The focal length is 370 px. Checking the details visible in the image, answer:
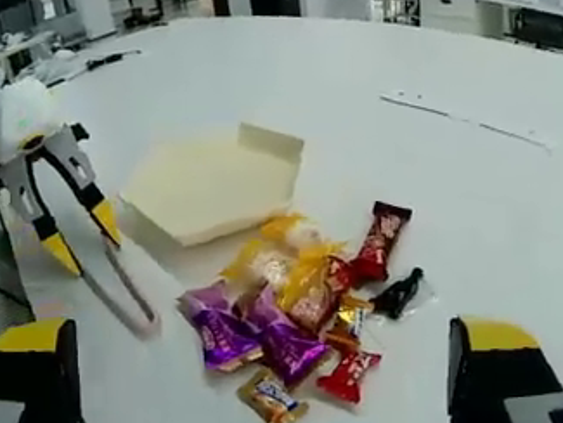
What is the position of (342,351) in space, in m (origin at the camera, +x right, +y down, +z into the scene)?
(0.042, 0.098, 0.240)

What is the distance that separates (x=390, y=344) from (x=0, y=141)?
0.35 m

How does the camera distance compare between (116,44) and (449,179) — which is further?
(116,44)

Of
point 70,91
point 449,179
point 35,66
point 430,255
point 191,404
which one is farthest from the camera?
point 35,66

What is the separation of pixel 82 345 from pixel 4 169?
18.3 cm

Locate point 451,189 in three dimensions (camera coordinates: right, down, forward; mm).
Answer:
(186, -19, 371)

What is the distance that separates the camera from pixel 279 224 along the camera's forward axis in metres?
0.34

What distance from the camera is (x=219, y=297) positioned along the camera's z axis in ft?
0.92

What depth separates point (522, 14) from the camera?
7.128 ft

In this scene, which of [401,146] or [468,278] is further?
[401,146]

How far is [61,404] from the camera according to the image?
6.5 centimetres

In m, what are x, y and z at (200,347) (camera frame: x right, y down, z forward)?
(-0.060, 0.105, 0.261)

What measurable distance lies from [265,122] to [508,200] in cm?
36.8

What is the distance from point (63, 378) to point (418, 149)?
17.77 inches

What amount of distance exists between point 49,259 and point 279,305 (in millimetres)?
269

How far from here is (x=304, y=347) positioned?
23.0cm

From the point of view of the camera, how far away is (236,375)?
0.24 metres

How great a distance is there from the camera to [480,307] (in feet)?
0.83

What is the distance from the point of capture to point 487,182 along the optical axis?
370mm

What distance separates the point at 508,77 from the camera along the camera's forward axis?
0.62 metres

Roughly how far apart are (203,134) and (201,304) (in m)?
0.34

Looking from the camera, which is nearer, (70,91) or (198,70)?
(198,70)

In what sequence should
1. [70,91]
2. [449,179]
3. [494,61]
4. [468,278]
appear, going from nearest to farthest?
[468,278] < [449,179] < [494,61] < [70,91]
